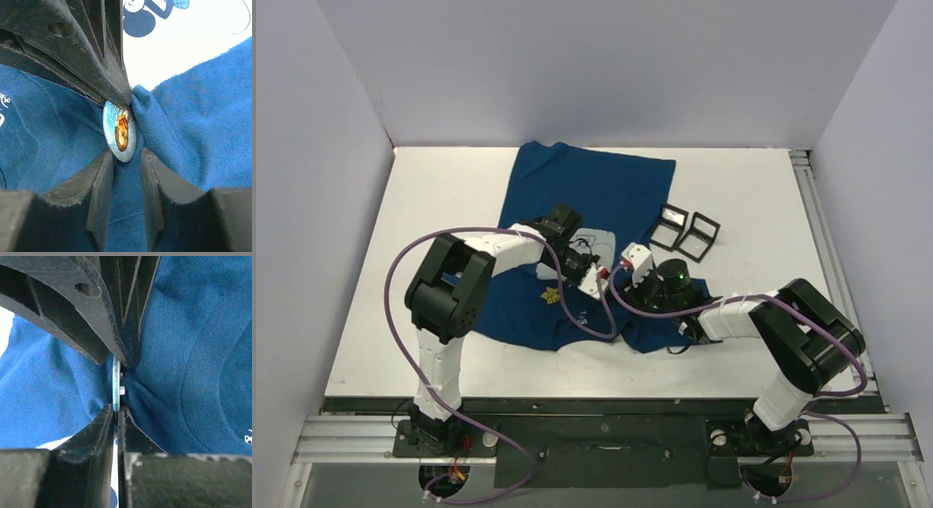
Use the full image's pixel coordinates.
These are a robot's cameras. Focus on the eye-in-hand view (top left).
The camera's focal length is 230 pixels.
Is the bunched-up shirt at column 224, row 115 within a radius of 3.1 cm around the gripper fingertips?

no

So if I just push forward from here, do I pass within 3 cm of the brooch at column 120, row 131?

yes

